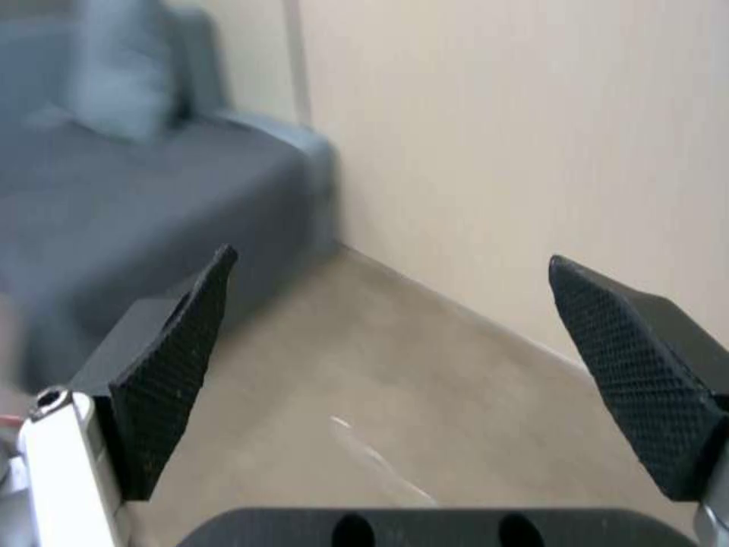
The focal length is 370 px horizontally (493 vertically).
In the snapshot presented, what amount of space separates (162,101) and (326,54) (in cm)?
60.1

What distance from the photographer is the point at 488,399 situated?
0.793 m

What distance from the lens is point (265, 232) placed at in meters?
0.957

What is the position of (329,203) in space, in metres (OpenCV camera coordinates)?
(-0.115, -0.165, 1.160)

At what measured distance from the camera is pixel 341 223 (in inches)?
48.02

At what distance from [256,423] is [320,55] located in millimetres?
742

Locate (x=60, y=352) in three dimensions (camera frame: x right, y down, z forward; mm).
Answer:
(-542, 103, 658)

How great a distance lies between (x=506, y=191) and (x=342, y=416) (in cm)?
50.4

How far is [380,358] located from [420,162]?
375 mm

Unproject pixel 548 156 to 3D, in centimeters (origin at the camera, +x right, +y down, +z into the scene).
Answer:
(35.4, -17.4, 72.6)

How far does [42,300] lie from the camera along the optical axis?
2.116 feet

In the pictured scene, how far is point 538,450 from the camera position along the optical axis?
70.4 cm

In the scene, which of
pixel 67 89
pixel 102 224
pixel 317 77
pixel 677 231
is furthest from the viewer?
pixel 67 89

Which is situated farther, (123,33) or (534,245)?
(123,33)

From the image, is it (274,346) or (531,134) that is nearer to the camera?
(531,134)

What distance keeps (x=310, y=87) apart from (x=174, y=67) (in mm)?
516

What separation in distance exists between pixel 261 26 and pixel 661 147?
3.494 feet

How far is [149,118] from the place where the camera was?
1.210 metres

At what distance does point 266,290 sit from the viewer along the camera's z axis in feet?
3.374

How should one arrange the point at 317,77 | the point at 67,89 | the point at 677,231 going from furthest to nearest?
the point at 67,89, the point at 317,77, the point at 677,231

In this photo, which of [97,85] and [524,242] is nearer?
[524,242]

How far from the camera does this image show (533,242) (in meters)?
0.806

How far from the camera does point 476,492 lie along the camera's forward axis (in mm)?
660
